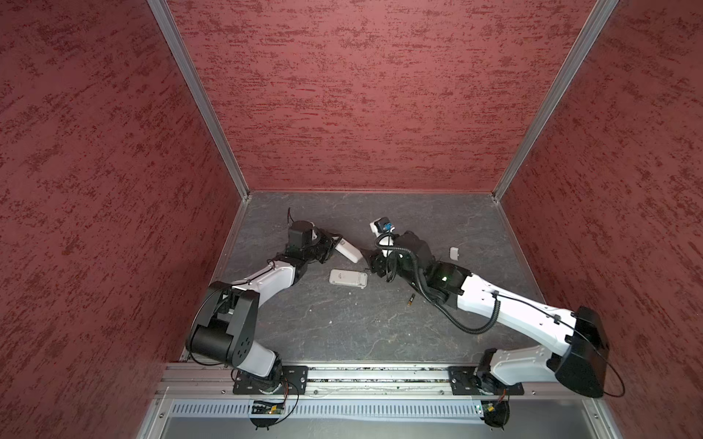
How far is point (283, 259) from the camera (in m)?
0.677
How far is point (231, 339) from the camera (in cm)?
44.3
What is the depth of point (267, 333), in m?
0.837
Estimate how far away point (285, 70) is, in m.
0.854
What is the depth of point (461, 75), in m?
0.868
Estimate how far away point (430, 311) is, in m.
0.887
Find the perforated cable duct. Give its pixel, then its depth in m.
(176, 406), 0.714 m
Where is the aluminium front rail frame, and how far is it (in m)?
(181, 381), 0.765 m
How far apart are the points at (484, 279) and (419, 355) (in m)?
0.407
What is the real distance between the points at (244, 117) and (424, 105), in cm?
66.2
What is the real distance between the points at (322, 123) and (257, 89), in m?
0.240
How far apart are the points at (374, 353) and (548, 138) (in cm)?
95.9
